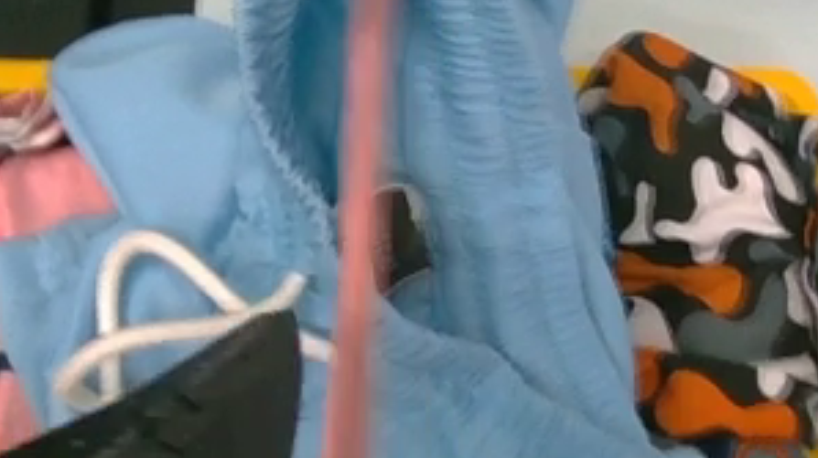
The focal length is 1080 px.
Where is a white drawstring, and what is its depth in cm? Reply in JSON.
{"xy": [102, 357], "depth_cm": 31.5}
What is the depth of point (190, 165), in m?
0.323
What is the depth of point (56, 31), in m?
0.433
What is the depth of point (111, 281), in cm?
31.8
